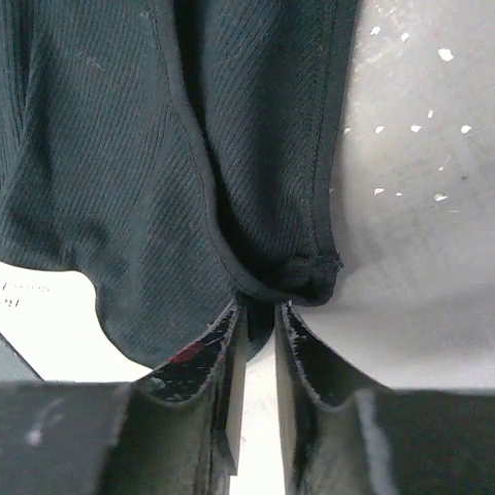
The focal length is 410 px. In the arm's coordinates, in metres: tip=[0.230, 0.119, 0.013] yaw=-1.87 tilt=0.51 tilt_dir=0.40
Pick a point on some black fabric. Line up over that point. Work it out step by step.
Black fabric: pixel (143, 143)
Going straight down, the gripper lands at: (261, 305)
Offset right in the picture ≈ -0.041 m
Offset up in the picture ≈ 0.056 m
Picture right, in the arm's axes = (cos(yaw), sin(yaw)) = (cos(-1.87), sin(-1.87)) = (-0.295, -0.956)
Picture up, in the arm's axes = (-sin(yaw), cos(yaw)) = (0.956, -0.295)
Move = offset right × picture right + offset up × picture up = -0.041 × (-0.295, -0.956) + 0.056 × (0.956, -0.295) = (0.066, 0.023) m
Target = tip + move = (0.230, 0.119) + (0.066, 0.023) = (0.296, 0.142) m
Length of the move = √(0.066² + 0.023²) = 0.070 m
Lined up already (within 0.02 m)? 0.070 ≥ 0.02, so no
